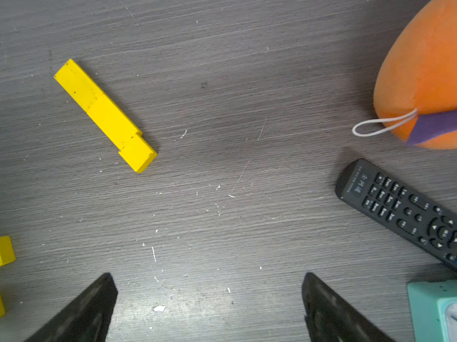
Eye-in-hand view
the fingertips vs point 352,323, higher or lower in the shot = higher
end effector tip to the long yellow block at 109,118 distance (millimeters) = 207
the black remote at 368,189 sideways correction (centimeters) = 15.3 right
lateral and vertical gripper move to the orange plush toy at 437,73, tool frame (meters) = 0.161 right; 0.086 up
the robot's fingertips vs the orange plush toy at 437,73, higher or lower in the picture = lower
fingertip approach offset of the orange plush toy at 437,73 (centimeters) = 9.3
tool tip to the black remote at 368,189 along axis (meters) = 0.102
